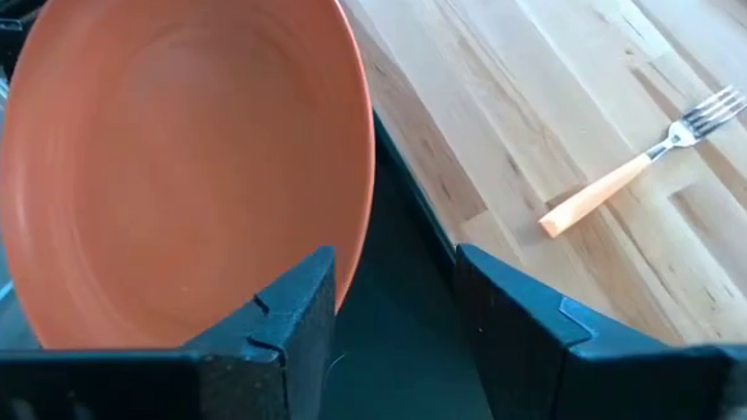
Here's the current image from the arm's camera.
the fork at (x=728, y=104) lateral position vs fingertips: 12.3 inches to the right
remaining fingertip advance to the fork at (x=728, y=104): 10.7 inches
